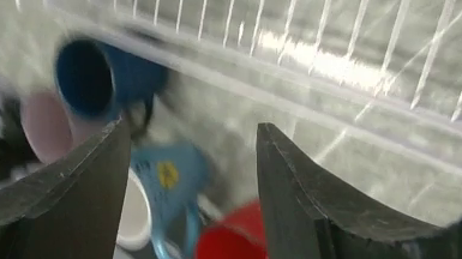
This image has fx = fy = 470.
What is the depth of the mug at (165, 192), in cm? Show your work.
True size ~ 10.3 cm
Edges: (155, 253), (174, 144)
Apparent size = sqrt((174 - 155)**2 + (253 - 144)**2) = 111 px
Depth = focal length * true size / apparent size = 470 * 10.3 / 111 = 43.6 cm
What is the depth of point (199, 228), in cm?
51.2
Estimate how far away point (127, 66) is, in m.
0.449
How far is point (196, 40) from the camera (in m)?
0.477
